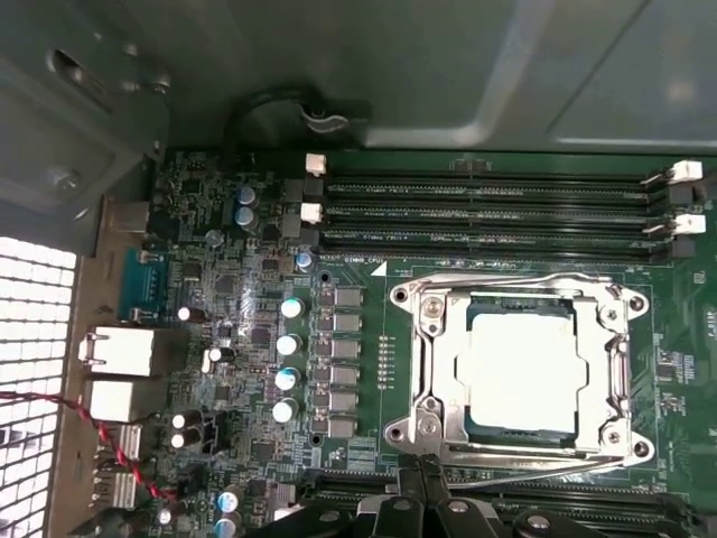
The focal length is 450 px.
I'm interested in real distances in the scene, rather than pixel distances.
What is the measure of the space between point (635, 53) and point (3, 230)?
190mm

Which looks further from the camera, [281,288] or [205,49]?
[281,288]

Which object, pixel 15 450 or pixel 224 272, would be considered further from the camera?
pixel 224 272

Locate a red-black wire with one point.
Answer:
(120, 454)

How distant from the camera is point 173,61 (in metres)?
0.14

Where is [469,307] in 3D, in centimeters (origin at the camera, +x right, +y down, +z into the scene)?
(4.5, 1.4, 17.9)

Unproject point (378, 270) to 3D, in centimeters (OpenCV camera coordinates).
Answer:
(0.8, -0.1, 18.7)

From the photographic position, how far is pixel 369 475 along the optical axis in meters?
0.18

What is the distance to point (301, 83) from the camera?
0.15 metres

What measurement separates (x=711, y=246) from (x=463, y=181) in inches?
4.08

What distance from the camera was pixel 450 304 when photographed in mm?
178

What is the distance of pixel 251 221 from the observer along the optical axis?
7.40 inches

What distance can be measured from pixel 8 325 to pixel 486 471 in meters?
0.17

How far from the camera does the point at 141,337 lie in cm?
16.2

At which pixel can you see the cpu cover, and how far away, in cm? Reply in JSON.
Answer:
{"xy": [431, 370], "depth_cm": 17.6}

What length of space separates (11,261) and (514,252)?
0.18m

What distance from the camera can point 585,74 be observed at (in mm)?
137

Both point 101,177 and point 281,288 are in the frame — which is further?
point 281,288

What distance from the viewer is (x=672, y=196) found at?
6.46 inches
